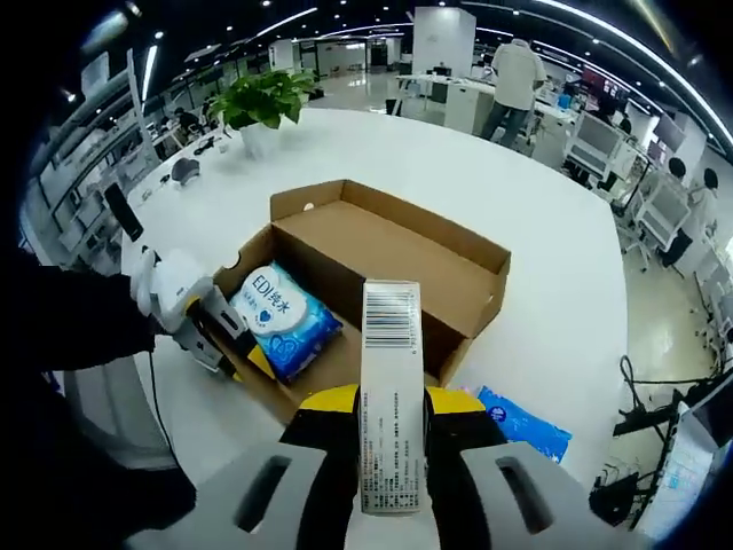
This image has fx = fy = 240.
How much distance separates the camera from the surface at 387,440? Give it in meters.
Around 0.090 m.
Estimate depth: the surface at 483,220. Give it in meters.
The depth is 0.444 m.
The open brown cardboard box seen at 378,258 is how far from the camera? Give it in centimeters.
28.0 cm.
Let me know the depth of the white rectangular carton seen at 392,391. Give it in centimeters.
Somewhere near 10.1 cm.
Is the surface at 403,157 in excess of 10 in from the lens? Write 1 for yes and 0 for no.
1
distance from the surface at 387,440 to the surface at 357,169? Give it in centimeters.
They're about 59.8 cm apart.
